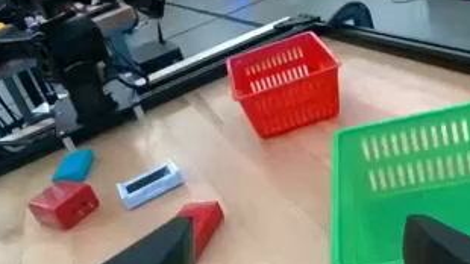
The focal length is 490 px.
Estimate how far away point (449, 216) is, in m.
0.33
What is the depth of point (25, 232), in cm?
51.2
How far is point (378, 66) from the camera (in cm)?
60.7
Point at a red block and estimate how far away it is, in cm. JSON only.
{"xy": [67, 201], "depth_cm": 48.5}
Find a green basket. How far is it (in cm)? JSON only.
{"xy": [440, 164], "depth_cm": 35.2}
